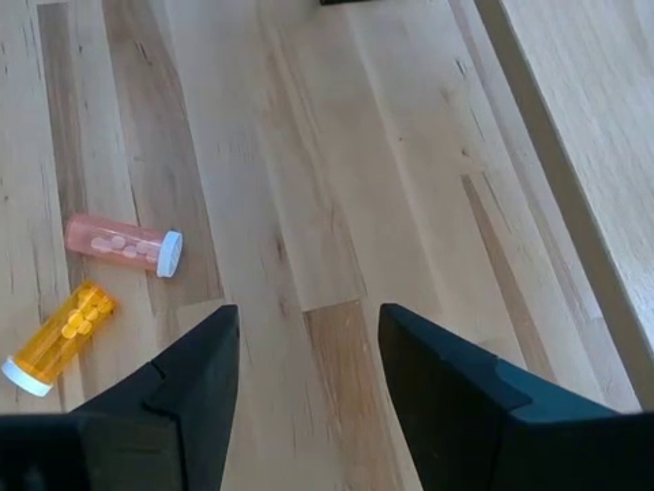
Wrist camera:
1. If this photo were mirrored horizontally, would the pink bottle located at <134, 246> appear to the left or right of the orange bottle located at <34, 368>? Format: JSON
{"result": "left"}
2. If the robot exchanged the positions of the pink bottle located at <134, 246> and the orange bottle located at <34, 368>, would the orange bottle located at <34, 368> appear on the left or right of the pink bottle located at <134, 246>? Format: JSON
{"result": "right"}
